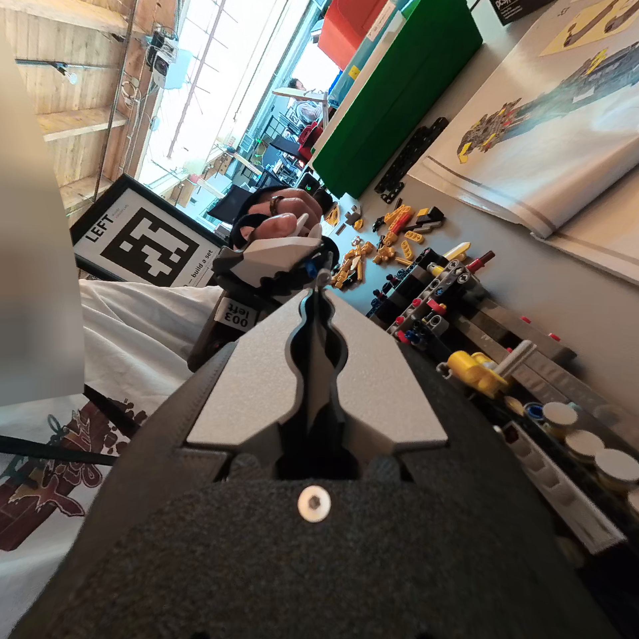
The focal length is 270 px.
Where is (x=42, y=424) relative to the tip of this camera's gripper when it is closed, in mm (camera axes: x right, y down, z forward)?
(-288, 125, 127)

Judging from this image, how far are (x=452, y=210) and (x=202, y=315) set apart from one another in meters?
0.38

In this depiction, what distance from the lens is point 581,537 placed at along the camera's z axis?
0.209ft

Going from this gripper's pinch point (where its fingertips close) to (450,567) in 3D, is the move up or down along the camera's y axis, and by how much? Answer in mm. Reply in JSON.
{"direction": "down", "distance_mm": 54}

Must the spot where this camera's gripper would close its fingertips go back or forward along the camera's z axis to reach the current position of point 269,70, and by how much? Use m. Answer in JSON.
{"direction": "forward", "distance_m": 4.721}

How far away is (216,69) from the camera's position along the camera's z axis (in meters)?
4.75

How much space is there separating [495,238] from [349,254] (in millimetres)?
209

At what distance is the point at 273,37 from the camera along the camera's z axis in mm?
4646

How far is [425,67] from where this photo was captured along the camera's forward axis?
1.266ft

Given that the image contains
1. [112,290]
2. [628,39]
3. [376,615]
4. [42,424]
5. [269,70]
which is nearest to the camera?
[376,615]

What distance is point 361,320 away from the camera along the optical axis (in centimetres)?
10.7

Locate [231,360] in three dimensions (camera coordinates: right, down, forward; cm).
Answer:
(-2.9, 1.3, 8.8)

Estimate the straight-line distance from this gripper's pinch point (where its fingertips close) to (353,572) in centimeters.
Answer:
12.3

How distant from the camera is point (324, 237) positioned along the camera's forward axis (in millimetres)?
221

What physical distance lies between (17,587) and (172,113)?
249.35 inches

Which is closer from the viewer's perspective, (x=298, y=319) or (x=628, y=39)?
(x=298, y=319)

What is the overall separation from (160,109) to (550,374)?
20.316ft

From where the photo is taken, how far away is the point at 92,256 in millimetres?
590

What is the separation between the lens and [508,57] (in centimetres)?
29.8

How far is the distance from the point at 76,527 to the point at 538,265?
430 millimetres

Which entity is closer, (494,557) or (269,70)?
(494,557)

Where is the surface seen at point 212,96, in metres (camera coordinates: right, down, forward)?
(-1.983, -4.116, 4.953)

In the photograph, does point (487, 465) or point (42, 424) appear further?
point (42, 424)

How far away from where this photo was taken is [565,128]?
17.1 cm

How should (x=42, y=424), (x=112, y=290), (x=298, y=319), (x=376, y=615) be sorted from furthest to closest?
(x=112, y=290), (x=42, y=424), (x=298, y=319), (x=376, y=615)

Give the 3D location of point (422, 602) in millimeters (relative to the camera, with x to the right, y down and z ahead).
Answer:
(15, 41, 39)

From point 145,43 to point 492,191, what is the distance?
571.2cm
